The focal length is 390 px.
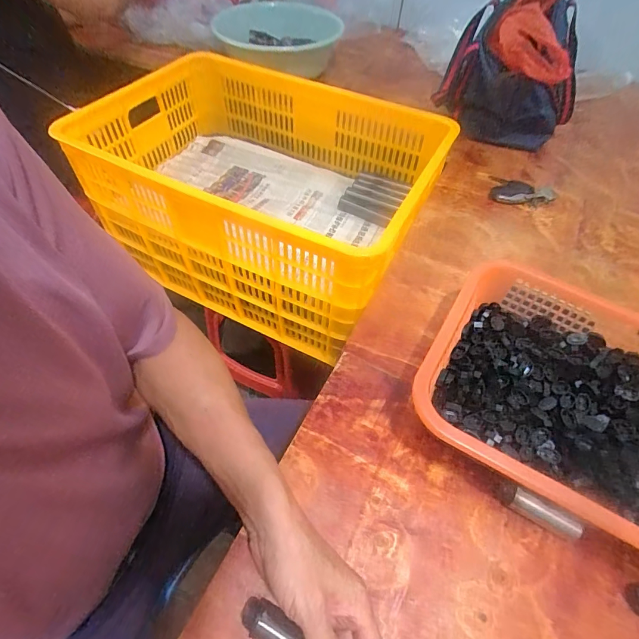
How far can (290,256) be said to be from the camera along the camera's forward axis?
559 millimetres

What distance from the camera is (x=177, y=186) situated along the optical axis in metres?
0.544

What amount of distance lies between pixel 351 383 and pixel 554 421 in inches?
9.03

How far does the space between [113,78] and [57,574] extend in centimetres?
102.0

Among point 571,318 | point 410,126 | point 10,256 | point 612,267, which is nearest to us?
point 10,256

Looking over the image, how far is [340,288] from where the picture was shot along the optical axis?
561 millimetres

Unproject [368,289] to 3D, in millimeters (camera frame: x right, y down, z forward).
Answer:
(72, -44, 568)

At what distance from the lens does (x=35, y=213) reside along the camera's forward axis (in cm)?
24.2

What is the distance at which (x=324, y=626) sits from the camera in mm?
284

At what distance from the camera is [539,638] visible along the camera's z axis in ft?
1.108

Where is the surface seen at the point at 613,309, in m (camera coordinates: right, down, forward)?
(0.338, -0.011, 0.445)

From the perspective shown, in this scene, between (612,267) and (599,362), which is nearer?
(599,362)

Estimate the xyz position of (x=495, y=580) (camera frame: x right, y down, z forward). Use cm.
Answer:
(16.5, 24.5, 36.2)

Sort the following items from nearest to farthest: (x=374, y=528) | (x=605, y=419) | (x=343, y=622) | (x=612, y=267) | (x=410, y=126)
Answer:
1. (x=343, y=622)
2. (x=374, y=528)
3. (x=605, y=419)
4. (x=612, y=267)
5. (x=410, y=126)

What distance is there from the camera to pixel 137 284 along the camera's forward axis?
345 millimetres

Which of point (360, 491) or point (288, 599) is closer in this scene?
point (288, 599)

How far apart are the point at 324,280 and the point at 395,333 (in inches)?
5.07

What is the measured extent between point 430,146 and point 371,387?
1.656ft

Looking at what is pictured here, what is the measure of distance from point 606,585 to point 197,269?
70.0cm

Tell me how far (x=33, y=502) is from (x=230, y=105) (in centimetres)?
84.7

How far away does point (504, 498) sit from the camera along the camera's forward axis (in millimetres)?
393

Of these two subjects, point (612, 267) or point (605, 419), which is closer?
point (605, 419)

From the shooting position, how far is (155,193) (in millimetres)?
597
